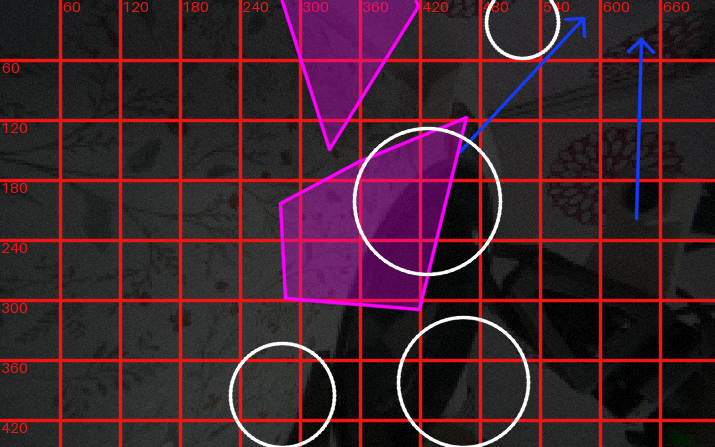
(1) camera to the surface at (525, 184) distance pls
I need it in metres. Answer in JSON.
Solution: {"estimate_m": 0.676}
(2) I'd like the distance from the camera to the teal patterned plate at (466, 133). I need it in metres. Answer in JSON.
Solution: {"estimate_m": 0.536}
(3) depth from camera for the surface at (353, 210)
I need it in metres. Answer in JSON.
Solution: {"estimate_m": 0.361}
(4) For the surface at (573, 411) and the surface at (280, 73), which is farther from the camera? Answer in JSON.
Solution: {"estimate": "surface at (573, 411)"}
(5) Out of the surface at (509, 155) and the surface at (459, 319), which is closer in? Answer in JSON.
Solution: {"estimate": "surface at (459, 319)"}
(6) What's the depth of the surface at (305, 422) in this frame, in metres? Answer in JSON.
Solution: {"estimate_m": 0.061}
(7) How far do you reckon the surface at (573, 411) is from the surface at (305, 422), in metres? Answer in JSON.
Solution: {"estimate_m": 0.866}
